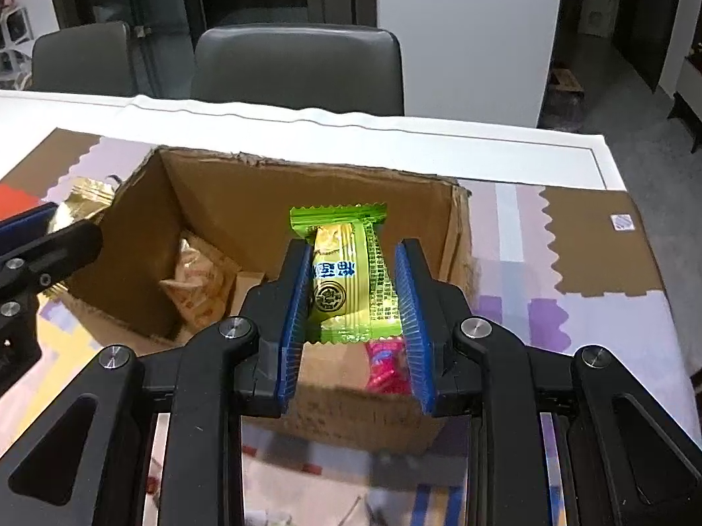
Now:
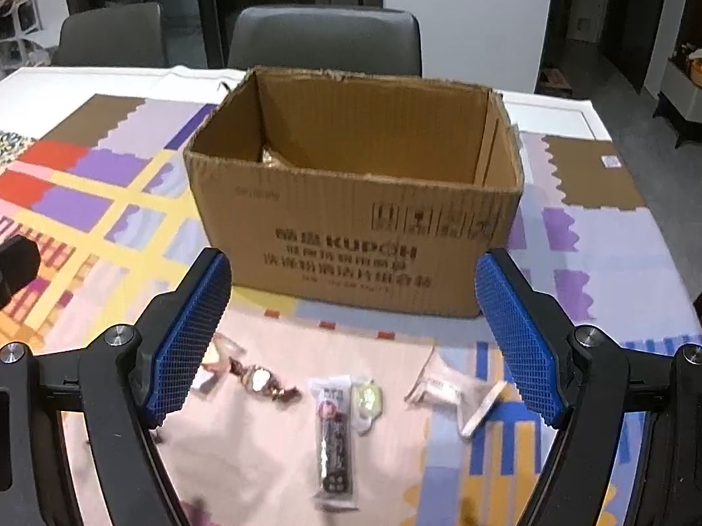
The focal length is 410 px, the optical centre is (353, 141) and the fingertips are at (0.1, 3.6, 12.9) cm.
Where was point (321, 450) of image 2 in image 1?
out of view
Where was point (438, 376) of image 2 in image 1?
[361, 525]
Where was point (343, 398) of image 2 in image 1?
out of view
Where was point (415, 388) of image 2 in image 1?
out of view
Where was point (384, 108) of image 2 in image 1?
[314, 197]
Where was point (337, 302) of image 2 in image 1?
[260, 424]
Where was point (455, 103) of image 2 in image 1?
[407, 197]
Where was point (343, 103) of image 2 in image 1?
[262, 190]
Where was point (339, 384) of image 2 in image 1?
[252, 519]
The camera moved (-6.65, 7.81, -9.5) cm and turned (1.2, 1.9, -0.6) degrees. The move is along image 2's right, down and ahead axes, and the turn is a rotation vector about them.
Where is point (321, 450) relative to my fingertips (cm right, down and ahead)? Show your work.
Same point in image 1: out of view, so can't triangulate
Depth ≈ 21.8 cm
Right of the camera ≈ -2.2 cm
Down from the camera ≈ 20.9 cm
From the fingertips = (right, down, depth) − fingertips = (-2.2, 20.9, 21.8) − (0.1, 3.6, 12.9) = (-2.3, 17.3, 8.9) cm
If I closed now, would that point be between the fingertips? no
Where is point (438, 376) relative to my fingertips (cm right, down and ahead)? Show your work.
Same point in image 1: (361, 525)
Lens distortion: too large to triangulate
Depth ≈ 25.2 cm
Right of the camera ≈ 6.0 cm
Down from the camera ≈ 16.8 cm
From the fingertips = (right, down, depth) − fingertips = (6.0, 16.8, 25.2) − (0.1, 3.6, 12.9) = (5.9, 13.2, 12.3) cm
If I closed now, would that point be between the fingertips? no
